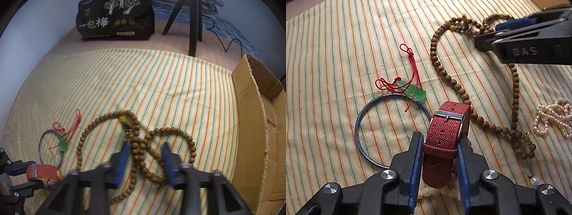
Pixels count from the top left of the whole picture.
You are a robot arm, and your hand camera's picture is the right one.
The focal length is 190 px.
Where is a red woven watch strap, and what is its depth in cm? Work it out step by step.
Pixel: (445, 133)
Edge pixels: (425, 138), (456, 148)
Apparent span = √((456 - 425)² + (148 - 138)²) = 33 px
True span ≈ 1.9 cm
Depth = focal length × true span / apparent span = 190 × 1.9 / 33 = 10.9 cm
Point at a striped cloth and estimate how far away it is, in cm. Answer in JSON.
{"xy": [299, 81], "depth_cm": 17.3}
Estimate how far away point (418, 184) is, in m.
0.08
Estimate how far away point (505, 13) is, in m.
0.25
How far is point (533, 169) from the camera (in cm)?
15.2
